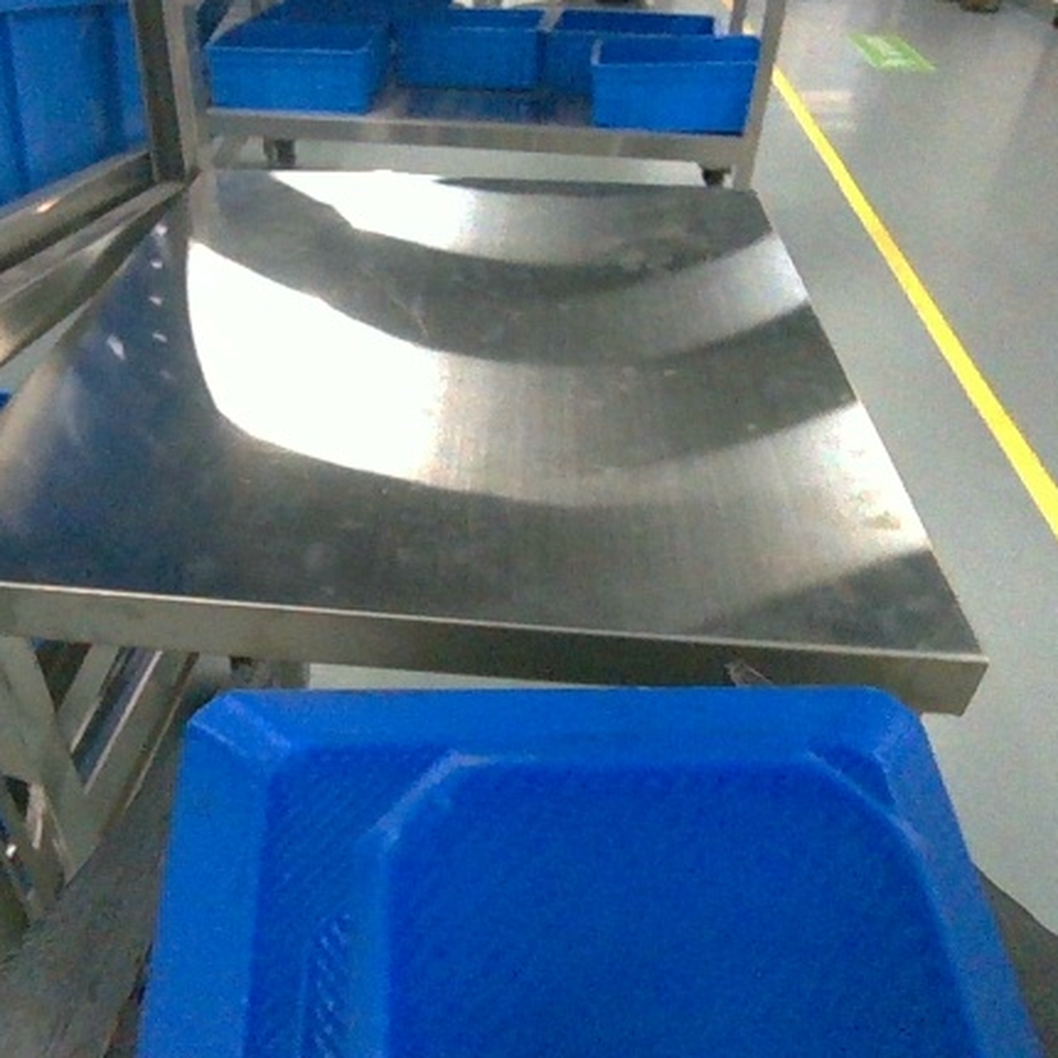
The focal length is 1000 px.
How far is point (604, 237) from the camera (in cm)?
86.4
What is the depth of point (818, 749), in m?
0.06
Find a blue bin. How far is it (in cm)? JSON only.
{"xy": [567, 872], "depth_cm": 6.3}
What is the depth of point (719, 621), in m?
0.47
